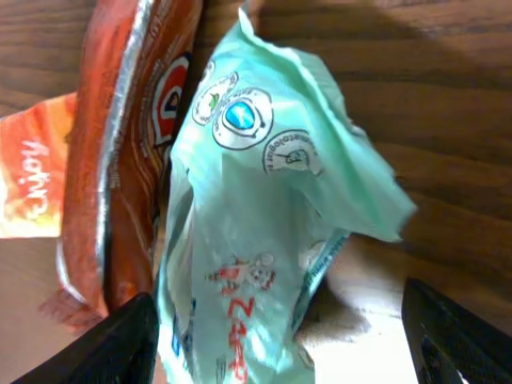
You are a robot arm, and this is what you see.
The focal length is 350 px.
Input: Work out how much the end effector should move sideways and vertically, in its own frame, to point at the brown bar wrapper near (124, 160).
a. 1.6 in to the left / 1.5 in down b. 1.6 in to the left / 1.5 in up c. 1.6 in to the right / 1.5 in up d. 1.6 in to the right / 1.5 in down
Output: b
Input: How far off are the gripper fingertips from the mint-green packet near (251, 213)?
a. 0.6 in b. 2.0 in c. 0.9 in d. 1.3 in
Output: d
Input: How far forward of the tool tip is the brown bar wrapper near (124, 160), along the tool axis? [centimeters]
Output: 1.8 cm
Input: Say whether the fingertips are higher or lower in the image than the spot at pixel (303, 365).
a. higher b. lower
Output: a
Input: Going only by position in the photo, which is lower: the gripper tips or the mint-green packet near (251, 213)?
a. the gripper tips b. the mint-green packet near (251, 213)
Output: a
